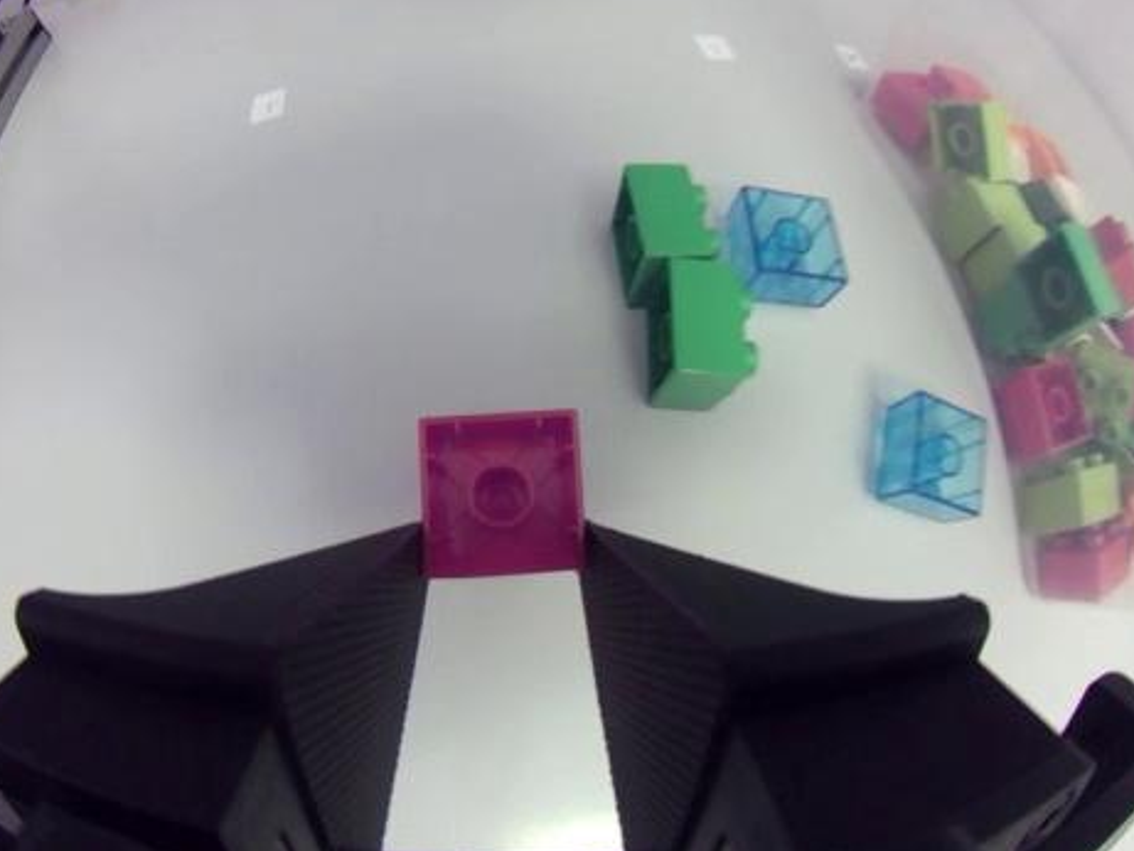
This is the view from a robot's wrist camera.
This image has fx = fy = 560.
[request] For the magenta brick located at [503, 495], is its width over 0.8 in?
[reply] Yes.
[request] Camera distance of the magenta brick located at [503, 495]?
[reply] 105 mm.
